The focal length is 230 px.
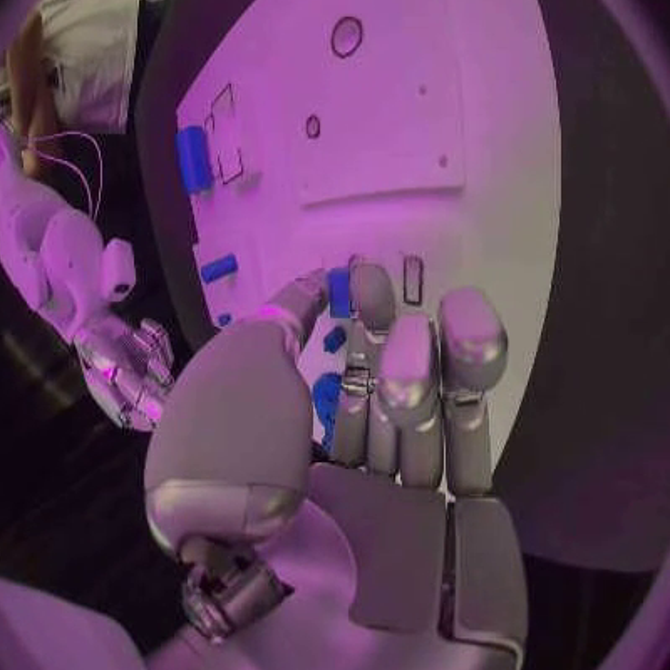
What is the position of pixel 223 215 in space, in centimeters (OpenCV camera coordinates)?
(-11.8, -10.3, 21.4)

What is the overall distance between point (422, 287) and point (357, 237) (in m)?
0.048

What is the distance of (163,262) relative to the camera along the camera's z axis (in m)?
0.411

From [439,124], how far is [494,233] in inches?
2.04

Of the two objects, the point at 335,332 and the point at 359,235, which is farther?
the point at 335,332

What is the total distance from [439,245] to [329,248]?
7.5 centimetres

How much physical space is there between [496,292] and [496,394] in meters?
0.058

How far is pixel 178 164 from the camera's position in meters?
0.247

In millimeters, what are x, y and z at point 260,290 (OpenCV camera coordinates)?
(-74, -36, 219)

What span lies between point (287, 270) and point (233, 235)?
80 millimetres

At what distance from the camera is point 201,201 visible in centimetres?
23.2

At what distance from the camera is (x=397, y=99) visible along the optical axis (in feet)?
0.303

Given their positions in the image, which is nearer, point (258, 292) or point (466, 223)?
point (466, 223)

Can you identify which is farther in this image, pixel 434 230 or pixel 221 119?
pixel 221 119

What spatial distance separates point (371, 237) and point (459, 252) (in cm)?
5.4

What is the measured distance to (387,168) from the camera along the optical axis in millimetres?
111

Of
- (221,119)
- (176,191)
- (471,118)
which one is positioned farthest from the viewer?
(176,191)

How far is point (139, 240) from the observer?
384 millimetres

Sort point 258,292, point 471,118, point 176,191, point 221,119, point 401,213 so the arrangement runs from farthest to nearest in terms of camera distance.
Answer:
point 176,191 > point 258,292 > point 221,119 > point 401,213 > point 471,118

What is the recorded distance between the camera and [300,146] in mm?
135

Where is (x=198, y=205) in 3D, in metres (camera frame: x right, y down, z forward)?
(-0.171, -0.132, 0.240)

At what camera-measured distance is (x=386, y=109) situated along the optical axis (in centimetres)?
9.8

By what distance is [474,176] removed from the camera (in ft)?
0.301
